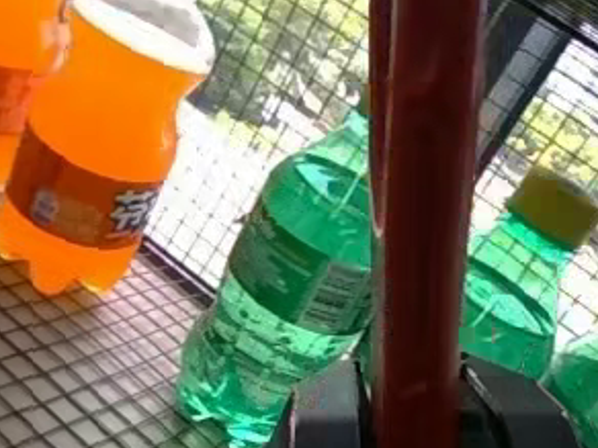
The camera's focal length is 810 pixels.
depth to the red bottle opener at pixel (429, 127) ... 7 cm
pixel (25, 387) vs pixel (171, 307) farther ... Pixel (171, 307)
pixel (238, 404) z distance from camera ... 32 cm
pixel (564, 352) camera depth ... 30 cm
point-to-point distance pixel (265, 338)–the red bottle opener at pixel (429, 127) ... 25 cm
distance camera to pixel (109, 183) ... 34 cm
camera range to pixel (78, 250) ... 35 cm
